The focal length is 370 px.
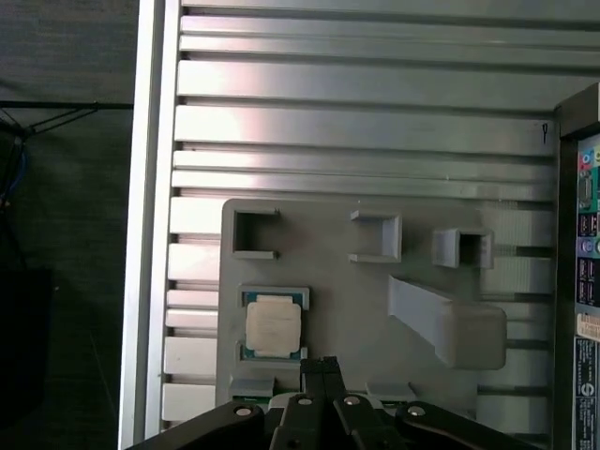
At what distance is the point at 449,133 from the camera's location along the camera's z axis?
32.1 cm

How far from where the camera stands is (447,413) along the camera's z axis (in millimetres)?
105

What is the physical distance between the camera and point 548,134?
1.049 feet

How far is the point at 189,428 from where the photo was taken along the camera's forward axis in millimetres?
94

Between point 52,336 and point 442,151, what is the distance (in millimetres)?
1291

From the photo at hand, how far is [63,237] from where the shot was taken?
3.855ft

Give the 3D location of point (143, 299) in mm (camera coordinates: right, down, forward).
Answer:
(-133, 61, 318)

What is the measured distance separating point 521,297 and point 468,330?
186 millimetres

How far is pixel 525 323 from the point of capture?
317 millimetres

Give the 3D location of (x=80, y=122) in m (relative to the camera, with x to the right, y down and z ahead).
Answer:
(-0.708, -0.346, 1.196)

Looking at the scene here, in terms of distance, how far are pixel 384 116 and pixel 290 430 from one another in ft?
0.93

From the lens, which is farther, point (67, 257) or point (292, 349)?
point (67, 257)

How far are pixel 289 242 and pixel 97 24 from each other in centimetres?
130.3

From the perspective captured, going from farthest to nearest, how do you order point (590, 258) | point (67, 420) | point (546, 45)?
1. point (67, 420)
2. point (546, 45)
3. point (590, 258)

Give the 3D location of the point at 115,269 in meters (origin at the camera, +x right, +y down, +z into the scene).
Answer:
(-0.576, 0.128, 1.168)

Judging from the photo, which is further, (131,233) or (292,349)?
(131,233)

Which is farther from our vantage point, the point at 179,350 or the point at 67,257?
the point at 67,257

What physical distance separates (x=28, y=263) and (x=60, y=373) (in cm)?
36.1

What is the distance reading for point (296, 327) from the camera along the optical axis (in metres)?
0.29

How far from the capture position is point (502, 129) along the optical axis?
321mm

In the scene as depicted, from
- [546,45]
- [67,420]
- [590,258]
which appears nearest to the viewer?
[590,258]

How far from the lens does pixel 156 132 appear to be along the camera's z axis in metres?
0.33

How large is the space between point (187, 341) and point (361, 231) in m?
0.17
